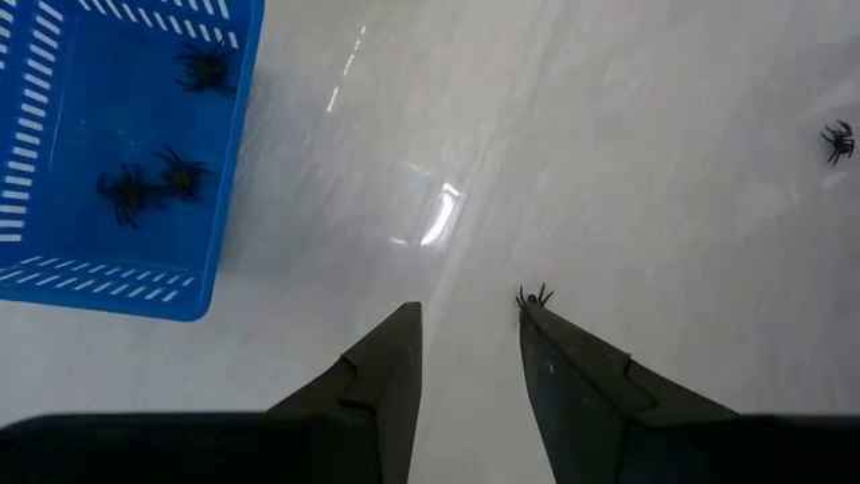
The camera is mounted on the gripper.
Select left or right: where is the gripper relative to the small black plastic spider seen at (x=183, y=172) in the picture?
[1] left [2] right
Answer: [2]
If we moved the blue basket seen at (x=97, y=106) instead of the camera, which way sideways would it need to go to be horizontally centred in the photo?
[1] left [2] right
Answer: [2]
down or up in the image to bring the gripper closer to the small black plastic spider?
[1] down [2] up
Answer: [2]
